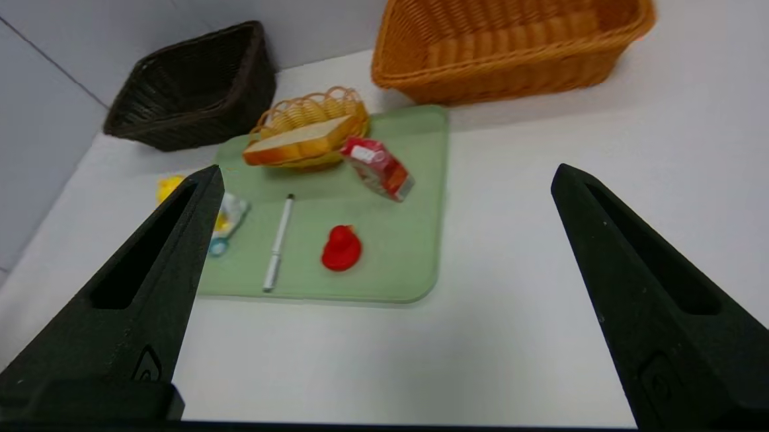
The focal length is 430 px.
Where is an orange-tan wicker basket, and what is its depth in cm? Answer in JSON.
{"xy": [512, 30], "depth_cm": 56.8}
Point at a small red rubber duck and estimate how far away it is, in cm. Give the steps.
Position in the image: (341, 252)
Opposite edges: (334, 270), (351, 227)
Span in the image = √((351 - 334)² + (270 - 227)²) = 46 px
True span ≈ 5.0 cm
Distance = focal length · true span / span in the image = 430 · 5.0 / 46 = 46.7 cm
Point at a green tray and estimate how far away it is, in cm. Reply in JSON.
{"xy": [391, 277], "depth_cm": 45.1}
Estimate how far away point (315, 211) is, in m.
0.547
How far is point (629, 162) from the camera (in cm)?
41.3
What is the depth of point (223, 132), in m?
0.675
